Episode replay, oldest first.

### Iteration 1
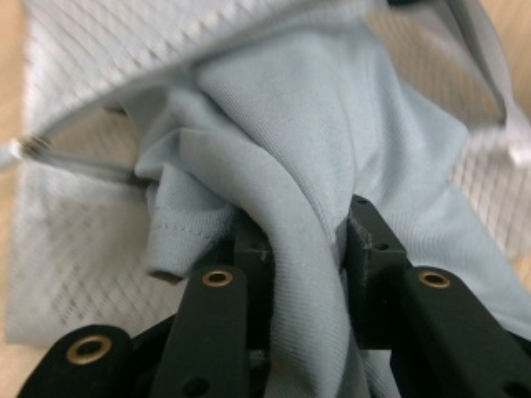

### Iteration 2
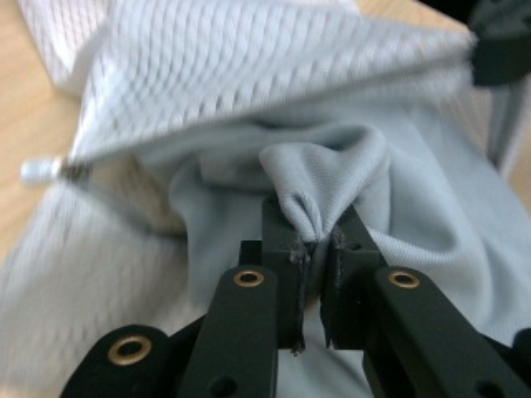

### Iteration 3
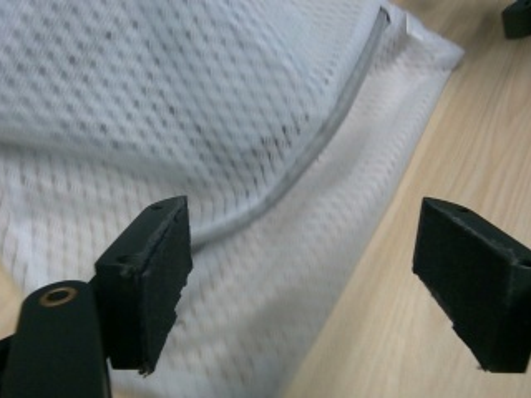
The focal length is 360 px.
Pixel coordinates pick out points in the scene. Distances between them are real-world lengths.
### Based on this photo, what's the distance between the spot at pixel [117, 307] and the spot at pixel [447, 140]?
21.2 centimeters

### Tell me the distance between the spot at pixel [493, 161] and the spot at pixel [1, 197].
26.5 centimeters

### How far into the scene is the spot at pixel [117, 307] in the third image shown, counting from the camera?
6.8 centimeters

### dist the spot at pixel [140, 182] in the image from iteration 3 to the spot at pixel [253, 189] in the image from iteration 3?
5.6 centimeters

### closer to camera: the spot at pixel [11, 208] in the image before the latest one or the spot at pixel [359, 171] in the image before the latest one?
The spot at pixel [359, 171] in the image before the latest one

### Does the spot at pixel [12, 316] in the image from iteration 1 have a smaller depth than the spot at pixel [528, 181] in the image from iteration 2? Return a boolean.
True

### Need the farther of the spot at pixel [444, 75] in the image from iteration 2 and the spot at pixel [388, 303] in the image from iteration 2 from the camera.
The spot at pixel [444, 75] in the image from iteration 2

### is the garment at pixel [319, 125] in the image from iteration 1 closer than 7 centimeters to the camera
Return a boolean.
False

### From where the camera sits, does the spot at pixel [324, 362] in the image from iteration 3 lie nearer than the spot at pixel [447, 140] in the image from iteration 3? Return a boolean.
True

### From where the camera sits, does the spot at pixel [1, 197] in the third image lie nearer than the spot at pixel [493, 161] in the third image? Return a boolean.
True

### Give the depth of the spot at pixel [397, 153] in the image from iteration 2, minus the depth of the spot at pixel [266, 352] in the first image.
2.7 centimeters

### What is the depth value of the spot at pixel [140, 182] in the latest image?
17.9 centimeters

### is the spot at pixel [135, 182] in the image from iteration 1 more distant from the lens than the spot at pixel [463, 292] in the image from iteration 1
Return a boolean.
True

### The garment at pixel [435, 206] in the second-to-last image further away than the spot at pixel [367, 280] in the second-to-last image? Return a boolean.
True

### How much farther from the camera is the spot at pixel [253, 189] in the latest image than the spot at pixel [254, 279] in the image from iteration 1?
9.9 centimeters

